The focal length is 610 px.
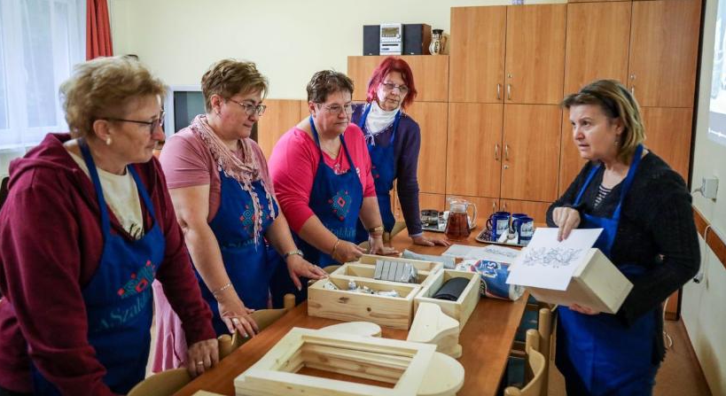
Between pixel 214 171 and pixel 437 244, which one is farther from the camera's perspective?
pixel 437 244

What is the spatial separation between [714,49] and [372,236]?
2394mm

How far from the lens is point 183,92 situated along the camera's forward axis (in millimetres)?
5951

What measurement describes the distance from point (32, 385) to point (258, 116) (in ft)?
3.31

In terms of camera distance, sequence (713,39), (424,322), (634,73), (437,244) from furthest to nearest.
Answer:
1. (634,73)
2. (713,39)
3. (437,244)
4. (424,322)

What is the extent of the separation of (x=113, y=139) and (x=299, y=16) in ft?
15.6

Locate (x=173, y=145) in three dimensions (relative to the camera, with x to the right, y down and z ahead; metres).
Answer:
(-0.59, -0.16, 1.89)

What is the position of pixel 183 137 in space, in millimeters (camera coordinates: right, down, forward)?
(-559, -187, 1907)

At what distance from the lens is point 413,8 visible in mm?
5342

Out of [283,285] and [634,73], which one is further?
[634,73]

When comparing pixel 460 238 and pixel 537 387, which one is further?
pixel 460 238

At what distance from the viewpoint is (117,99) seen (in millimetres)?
1309

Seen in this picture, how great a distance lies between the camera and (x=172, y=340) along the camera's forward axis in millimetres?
2020

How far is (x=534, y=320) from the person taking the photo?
2903mm

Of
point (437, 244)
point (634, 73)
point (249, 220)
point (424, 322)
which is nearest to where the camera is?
point (424, 322)

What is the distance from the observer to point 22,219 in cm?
119

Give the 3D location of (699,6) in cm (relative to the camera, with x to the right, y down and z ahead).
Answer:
(228, -129, 415)

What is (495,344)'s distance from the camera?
1691 millimetres

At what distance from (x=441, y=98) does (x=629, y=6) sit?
1.48 meters

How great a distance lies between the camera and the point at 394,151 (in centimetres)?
299

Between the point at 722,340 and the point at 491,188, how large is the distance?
2.32 metres

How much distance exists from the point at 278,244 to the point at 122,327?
2.58ft

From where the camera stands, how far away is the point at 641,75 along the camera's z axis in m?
4.36
